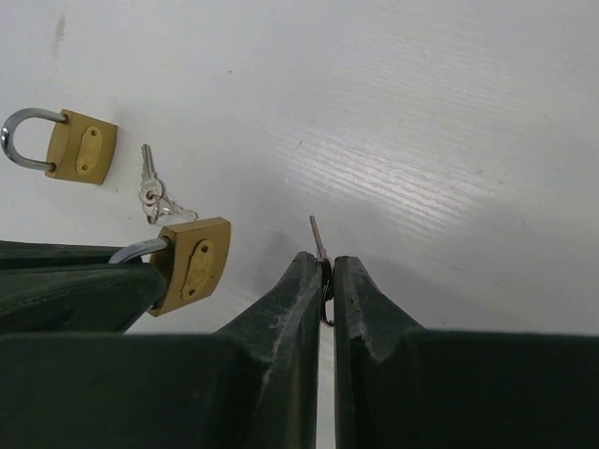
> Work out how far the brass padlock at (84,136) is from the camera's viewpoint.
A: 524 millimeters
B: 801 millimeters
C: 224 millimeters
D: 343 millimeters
C: 224 millimeters
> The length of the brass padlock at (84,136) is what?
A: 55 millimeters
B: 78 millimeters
A: 55 millimeters
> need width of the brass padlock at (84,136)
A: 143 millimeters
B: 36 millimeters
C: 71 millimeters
B: 36 millimeters
